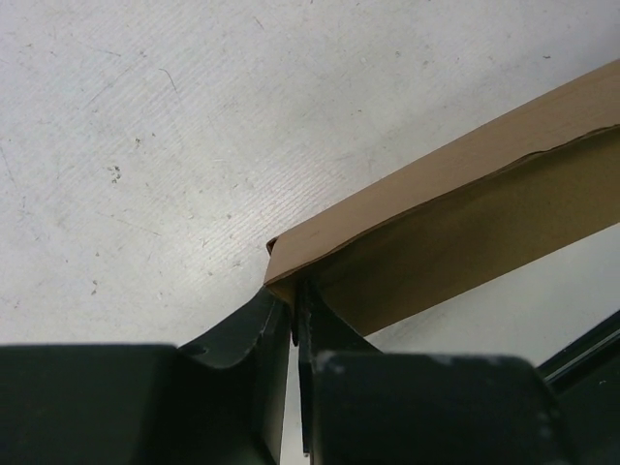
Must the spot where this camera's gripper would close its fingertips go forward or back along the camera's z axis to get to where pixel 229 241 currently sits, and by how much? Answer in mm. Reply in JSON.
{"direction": "forward", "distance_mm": 97}

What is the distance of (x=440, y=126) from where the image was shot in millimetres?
232

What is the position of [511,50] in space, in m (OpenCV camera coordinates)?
(0.122, -0.112, 0.226)

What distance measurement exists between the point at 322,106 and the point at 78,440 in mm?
232

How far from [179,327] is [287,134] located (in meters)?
0.14

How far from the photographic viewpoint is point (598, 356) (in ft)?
0.76

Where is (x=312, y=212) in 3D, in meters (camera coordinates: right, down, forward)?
(0.003, -0.015, 0.241)

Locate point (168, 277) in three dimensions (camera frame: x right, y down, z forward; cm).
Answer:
(-9.2, 2.7, 25.1)

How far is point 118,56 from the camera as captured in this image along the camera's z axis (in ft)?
0.82

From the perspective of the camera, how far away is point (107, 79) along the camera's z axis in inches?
9.85

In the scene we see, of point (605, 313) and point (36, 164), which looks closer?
point (605, 313)

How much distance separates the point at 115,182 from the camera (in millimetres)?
252

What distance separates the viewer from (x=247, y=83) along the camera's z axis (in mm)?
242

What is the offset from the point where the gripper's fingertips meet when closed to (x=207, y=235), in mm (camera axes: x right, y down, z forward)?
(-60, -18, 98)

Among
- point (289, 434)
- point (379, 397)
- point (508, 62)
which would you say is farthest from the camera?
point (289, 434)

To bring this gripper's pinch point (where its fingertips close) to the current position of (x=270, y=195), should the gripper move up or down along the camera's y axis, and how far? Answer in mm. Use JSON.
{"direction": "up", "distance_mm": 44}

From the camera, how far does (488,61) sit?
227 mm

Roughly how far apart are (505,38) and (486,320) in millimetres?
171

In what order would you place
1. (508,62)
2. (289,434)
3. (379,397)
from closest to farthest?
(379,397)
(508,62)
(289,434)

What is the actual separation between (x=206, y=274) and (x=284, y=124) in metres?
0.11

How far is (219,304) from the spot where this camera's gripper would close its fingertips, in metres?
0.12

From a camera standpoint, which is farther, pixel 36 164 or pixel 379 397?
pixel 36 164

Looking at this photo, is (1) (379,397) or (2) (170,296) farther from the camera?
(2) (170,296)

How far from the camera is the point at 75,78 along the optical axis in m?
0.25

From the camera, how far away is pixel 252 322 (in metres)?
0.09

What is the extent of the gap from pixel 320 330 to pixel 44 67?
0.921 ft

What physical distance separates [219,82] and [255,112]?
31mm
